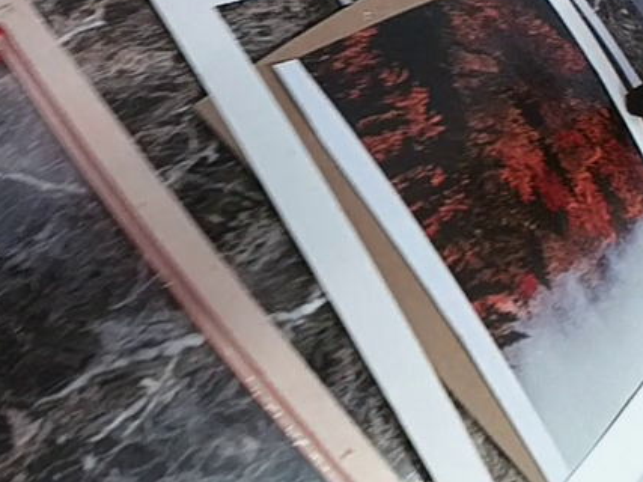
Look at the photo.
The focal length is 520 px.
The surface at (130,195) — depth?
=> 202 millimetres
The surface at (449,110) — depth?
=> 270 millimetres
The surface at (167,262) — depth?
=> 201 millimetres
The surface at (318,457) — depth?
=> 202 millimetres
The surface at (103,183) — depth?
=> 199 millimetres
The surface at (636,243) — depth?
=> 307 millimetres
